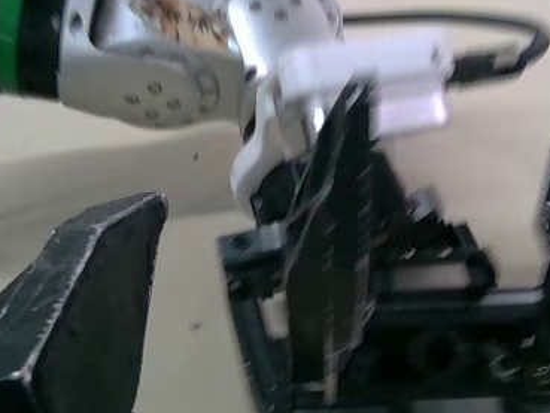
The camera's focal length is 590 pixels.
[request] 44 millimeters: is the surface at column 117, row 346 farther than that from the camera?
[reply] Yes.
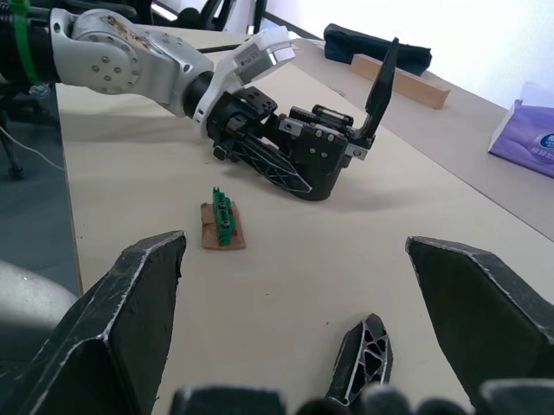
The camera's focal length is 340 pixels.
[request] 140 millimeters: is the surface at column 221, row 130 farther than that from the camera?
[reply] Yes.
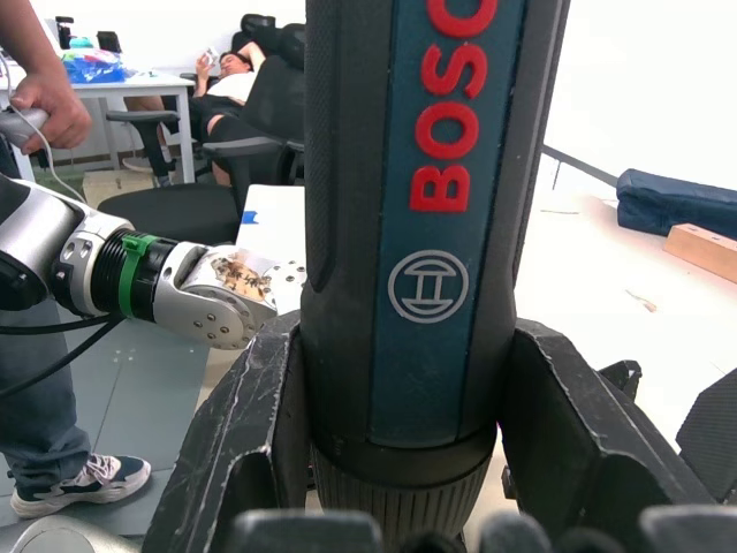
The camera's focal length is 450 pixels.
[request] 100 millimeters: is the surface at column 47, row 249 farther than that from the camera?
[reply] Yes.
